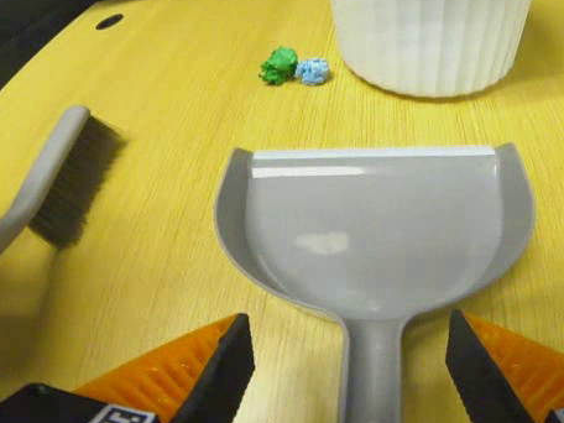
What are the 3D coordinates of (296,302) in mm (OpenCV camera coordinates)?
(6, 56, 211)

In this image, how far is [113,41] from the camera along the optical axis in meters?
0.503

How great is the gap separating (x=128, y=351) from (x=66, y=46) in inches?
22.87

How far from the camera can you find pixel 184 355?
124 mm

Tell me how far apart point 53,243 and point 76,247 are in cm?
2.9

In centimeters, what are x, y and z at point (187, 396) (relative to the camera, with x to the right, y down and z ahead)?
(-2.9, 6.0, 10.0)

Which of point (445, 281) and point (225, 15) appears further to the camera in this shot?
point (225, 15)

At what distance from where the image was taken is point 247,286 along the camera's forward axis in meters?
0.242

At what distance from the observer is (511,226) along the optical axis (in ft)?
0.679

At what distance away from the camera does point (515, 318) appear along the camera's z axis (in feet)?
0.620

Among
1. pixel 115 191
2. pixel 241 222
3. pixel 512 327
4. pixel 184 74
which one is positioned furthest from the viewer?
pixel 184 74

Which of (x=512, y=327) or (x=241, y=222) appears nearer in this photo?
(x=512, y=327)

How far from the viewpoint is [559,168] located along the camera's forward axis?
0.234 metres

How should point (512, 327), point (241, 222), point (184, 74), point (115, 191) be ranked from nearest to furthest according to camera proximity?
point (512, 327), point (241, 222), point (115, 191), point (184, 74)

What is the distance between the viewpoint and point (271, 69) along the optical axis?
340mm

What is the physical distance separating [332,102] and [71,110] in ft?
0.761

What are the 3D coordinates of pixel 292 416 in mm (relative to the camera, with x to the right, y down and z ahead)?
(0, 127, 190)

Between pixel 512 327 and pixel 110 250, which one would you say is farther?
pixel 110 250

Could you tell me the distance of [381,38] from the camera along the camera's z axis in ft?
0.869

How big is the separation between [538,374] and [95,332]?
0.844 feet

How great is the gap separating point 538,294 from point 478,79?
0.197 metres

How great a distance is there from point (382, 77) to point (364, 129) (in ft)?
0.181

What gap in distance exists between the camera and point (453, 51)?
9.76 inches
